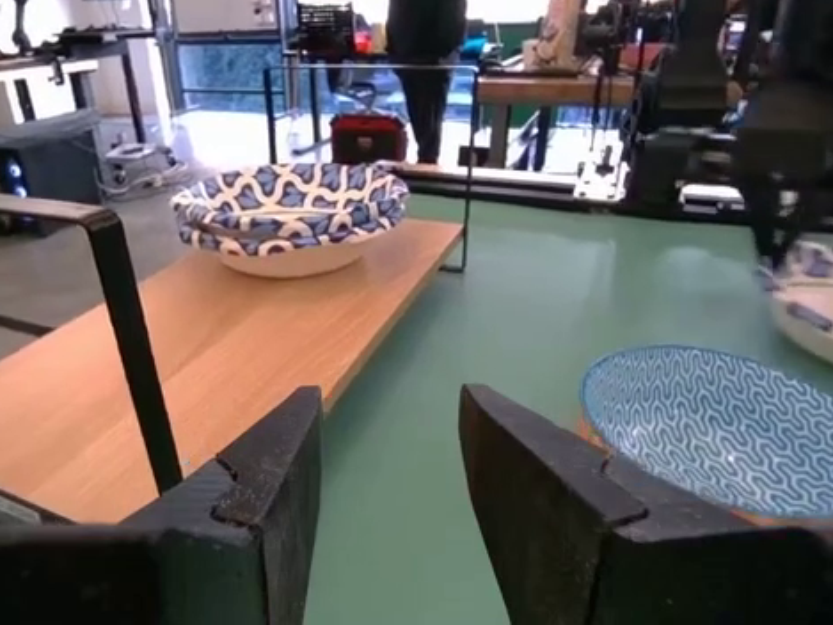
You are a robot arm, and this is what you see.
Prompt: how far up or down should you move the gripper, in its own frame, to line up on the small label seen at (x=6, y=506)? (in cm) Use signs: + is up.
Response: -11.7

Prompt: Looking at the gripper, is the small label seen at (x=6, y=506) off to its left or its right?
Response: left

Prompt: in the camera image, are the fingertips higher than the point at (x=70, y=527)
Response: yes

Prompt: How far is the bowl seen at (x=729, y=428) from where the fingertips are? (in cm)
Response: 27.1

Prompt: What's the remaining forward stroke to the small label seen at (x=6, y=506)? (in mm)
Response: 116

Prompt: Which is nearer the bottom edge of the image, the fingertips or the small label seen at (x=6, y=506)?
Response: the small label seen at (x=6, y=506)

